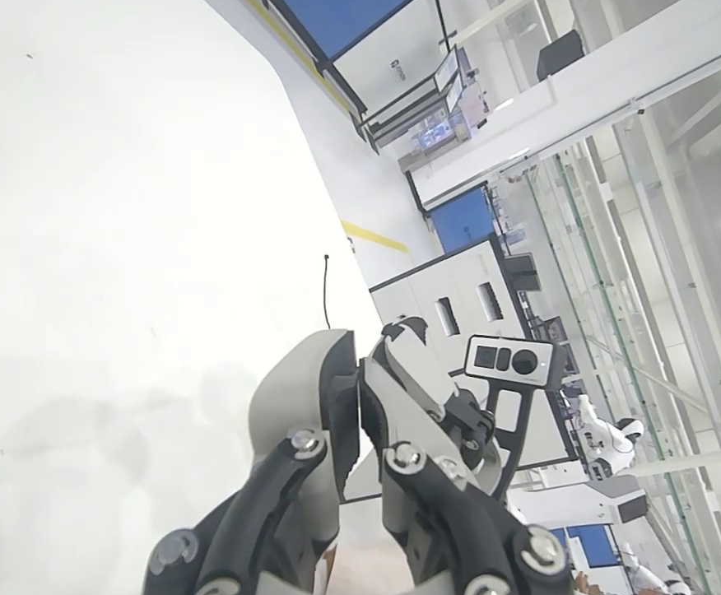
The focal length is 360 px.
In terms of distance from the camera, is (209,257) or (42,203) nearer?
(42,203)

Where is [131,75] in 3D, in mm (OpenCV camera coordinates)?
(-177, -166, 305)

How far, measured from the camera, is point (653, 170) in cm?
357.1

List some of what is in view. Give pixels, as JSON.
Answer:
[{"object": "thin black zip tie", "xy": [325, 288]}]

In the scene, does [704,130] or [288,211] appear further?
[704,130]

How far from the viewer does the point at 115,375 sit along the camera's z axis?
0.637 ft

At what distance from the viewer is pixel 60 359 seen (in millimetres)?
173

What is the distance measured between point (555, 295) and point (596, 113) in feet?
6.35

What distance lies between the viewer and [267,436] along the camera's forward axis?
91 mm

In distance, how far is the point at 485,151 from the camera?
9.919 feet

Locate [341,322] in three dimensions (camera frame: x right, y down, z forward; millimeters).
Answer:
(-24, 37, 462)

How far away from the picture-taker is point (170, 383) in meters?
0.22

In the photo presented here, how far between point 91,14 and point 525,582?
16.07 inches

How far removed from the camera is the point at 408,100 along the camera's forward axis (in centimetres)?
276.0

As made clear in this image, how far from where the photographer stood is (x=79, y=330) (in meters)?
0.19

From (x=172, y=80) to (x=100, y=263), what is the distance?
221mm

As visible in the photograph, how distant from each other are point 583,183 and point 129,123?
450.7cm

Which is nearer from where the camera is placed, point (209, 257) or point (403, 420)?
point (403, 420)
